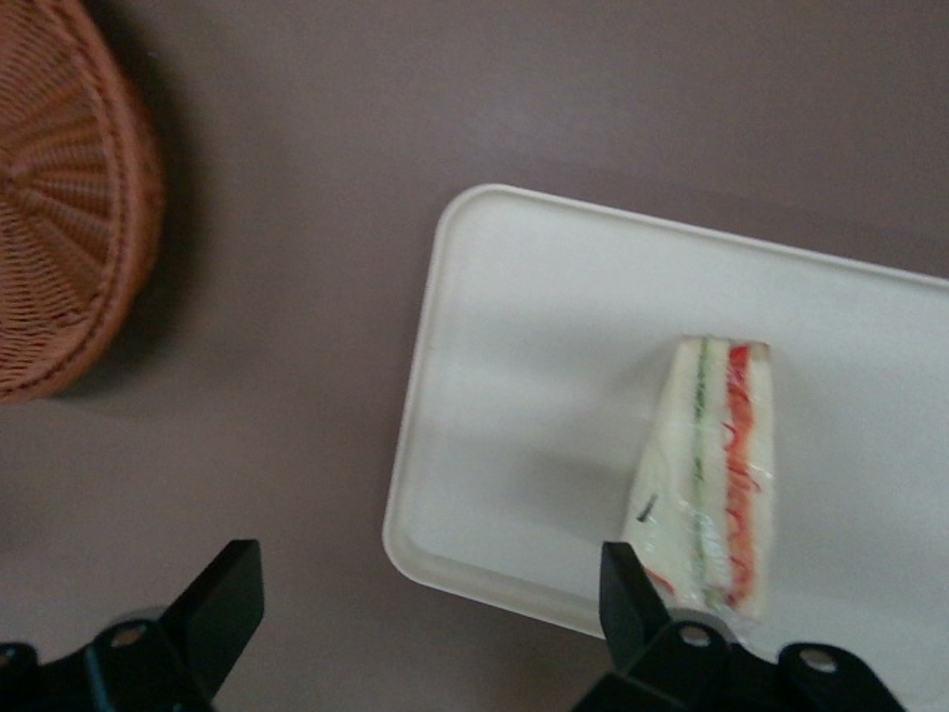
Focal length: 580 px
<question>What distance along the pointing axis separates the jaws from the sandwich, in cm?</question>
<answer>11.4 cm</answer>
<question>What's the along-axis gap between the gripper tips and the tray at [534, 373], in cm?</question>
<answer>19.0 cm</answer>
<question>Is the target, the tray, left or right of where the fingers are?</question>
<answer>right</answer>
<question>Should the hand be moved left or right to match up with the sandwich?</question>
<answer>right</answer>
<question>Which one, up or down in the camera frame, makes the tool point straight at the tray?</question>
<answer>up</answer>
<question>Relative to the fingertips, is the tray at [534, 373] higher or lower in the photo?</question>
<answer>higher</answer>
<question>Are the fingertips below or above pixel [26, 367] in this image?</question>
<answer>below</answer>
